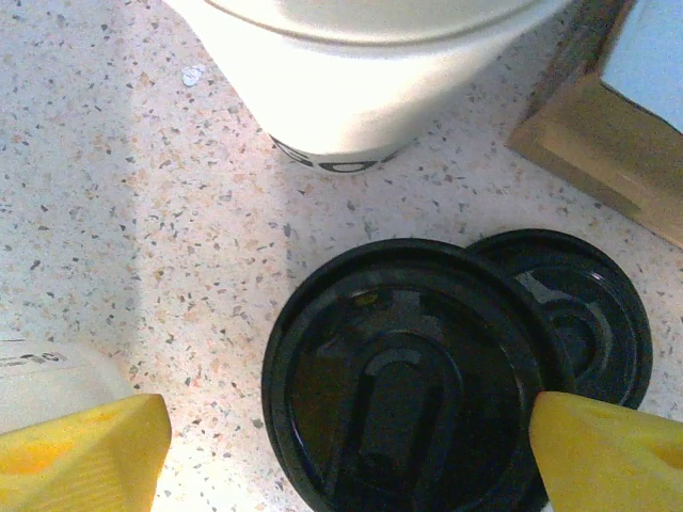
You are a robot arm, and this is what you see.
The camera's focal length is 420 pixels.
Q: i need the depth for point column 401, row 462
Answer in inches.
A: about 4.4 inches
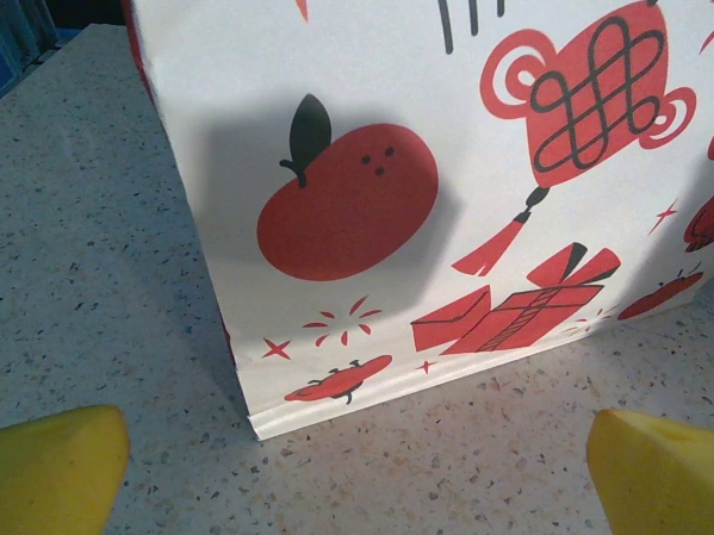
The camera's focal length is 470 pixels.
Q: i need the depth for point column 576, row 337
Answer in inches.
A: about 7.9 inches
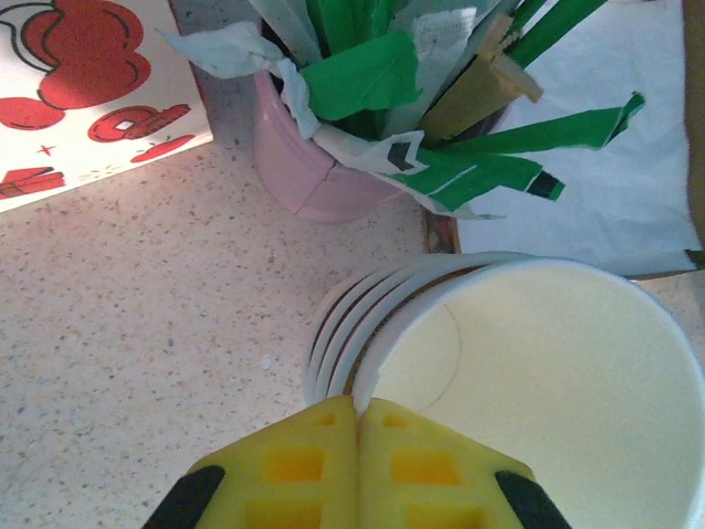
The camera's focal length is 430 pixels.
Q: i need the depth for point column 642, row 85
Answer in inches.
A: about 12.8 inches
